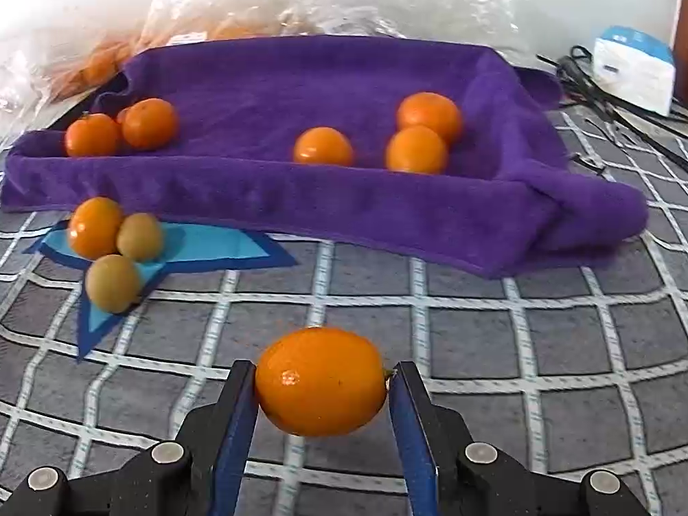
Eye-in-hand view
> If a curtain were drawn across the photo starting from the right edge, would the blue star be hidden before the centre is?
no
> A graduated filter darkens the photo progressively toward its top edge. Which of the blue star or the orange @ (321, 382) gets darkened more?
the blue star
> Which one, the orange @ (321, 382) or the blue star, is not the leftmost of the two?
the orange
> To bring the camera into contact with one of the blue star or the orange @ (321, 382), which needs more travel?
the blue star
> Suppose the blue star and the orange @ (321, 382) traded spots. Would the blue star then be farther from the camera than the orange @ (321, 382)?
no
